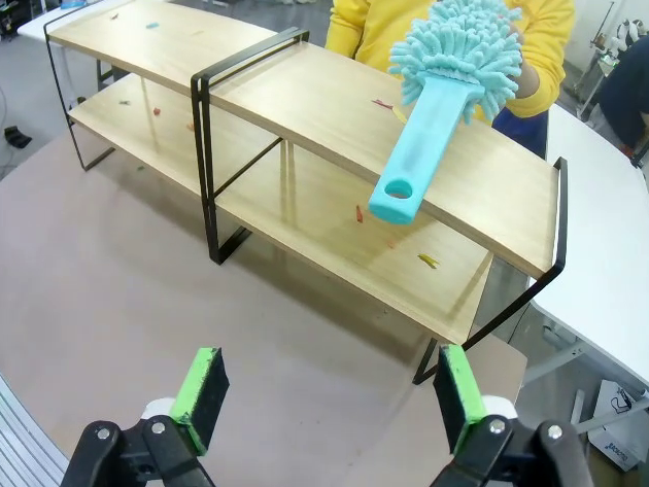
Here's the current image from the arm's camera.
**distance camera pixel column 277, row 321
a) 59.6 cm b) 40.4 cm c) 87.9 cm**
a

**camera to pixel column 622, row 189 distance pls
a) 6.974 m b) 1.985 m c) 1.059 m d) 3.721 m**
c

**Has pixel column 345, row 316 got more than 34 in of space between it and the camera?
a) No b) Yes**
a

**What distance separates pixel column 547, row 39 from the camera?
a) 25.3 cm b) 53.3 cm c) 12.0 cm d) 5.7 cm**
b

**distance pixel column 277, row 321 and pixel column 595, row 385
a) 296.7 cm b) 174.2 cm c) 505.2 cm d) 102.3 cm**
b

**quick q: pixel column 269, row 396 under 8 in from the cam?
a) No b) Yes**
a

